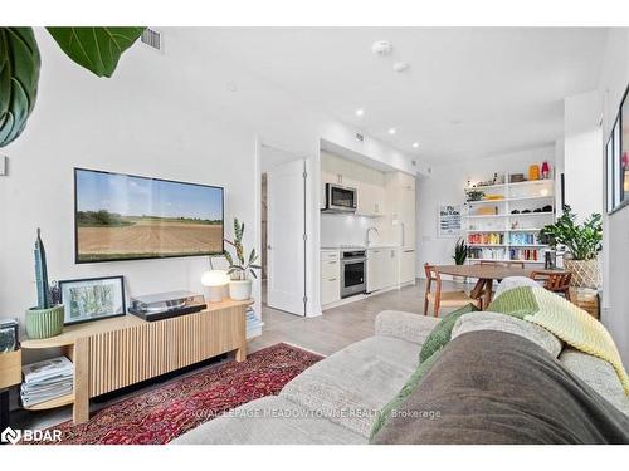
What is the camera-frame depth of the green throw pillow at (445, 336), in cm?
114.6
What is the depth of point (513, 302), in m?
1.033
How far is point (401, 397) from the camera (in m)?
0.751
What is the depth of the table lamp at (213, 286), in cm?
251.4
